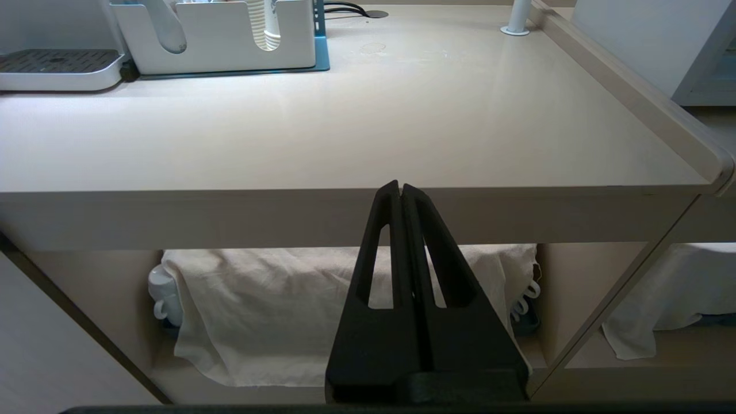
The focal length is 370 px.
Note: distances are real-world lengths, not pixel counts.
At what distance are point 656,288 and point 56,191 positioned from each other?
96.5 cm

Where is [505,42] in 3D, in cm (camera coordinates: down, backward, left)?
(-31.9, -70.3, -25.8)

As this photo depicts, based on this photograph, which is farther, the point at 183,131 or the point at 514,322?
the point at 514,322

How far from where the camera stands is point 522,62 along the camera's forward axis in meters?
0.635

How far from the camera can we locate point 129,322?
66.6 cm

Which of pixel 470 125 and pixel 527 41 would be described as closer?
pixel 470 125

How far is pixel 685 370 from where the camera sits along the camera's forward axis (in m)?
0.777

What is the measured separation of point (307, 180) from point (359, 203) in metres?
0.060

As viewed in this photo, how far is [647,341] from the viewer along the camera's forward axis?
2.533 ft

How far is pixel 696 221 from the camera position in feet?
1.484

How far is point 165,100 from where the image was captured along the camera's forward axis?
0.525 meters

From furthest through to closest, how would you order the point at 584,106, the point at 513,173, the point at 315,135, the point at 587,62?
the point at 587,62
the point at 584,106
the point at 315,135
the point at 513,173

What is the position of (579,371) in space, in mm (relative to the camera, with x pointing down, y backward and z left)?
(329, -767, -436)

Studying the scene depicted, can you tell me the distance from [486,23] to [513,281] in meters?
0.532

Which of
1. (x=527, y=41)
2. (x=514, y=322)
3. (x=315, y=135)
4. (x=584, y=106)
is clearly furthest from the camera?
(x=514, y=322)

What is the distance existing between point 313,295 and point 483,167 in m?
0.429

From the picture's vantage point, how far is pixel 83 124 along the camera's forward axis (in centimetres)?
47.8

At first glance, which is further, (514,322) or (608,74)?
(514,322)

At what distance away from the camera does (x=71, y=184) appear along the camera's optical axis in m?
0.391

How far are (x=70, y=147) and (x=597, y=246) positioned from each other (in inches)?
28.98

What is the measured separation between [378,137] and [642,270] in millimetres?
419

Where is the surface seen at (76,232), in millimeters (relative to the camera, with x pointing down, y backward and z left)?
(23, -428, 335)

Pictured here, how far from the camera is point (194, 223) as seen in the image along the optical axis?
418 mm
